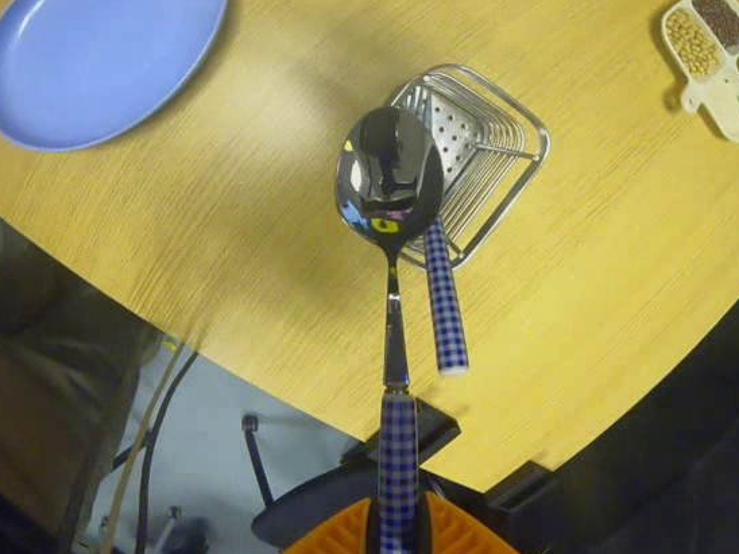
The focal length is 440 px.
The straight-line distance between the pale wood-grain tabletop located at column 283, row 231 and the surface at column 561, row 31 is 10.6 in.
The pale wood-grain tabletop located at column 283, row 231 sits 12.0 in from the camera.
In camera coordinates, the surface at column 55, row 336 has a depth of 16.6 in.
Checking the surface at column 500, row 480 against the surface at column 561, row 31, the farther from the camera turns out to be the surface at column 500, row 480.
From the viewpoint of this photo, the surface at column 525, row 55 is 10.5 in away.
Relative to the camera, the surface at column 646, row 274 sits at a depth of 13.5 in.
